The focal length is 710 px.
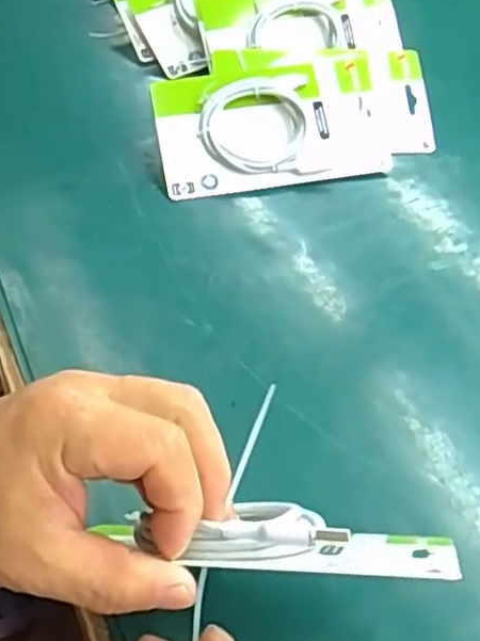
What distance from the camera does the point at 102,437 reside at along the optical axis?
24.8cm

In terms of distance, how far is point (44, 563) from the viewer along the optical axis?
257 mm

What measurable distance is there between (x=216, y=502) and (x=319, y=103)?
38.5 centimetres

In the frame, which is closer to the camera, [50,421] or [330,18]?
[50,421]

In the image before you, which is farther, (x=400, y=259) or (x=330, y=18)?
(x=330, y=18)

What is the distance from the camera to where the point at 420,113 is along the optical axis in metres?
0.596

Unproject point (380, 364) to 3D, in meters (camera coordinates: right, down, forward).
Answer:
(0.089, 0.027, 0.458)

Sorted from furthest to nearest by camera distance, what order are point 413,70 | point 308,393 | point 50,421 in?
1. point 413,70
2. point 308,393
3. point 50,421

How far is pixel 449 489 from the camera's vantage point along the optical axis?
411 mm

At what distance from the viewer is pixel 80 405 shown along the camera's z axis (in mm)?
254

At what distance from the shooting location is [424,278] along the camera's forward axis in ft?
1.653

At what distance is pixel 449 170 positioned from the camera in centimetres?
57.4

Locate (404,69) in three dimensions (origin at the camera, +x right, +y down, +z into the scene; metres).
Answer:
(0.141, -0.215, 0.600)

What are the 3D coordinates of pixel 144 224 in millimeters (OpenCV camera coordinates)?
(-71, -72, 519)

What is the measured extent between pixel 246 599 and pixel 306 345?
165mm

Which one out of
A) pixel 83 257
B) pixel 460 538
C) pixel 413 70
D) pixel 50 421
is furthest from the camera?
pixel 413 70

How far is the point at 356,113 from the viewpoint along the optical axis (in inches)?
22.60

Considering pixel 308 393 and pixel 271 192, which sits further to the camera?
pixel 271 192

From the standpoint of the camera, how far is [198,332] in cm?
46.7

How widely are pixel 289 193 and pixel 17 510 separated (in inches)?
13.92

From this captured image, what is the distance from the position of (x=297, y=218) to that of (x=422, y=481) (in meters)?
0.210

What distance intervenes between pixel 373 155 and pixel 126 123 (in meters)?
0.206

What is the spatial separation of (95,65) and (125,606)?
1.711ft
